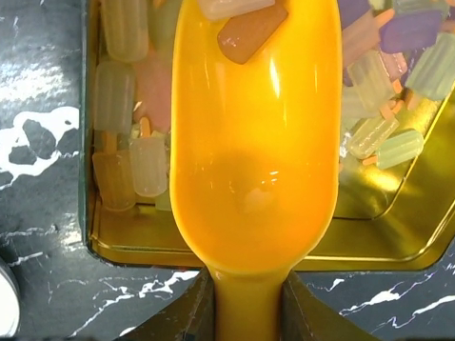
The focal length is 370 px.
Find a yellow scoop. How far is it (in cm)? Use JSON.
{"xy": [255, 123], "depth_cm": 11.7}
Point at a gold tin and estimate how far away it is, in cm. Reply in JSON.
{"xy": [399, 215], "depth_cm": 21.6}
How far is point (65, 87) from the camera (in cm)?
15.0
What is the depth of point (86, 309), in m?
0.206
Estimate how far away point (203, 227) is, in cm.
11.7
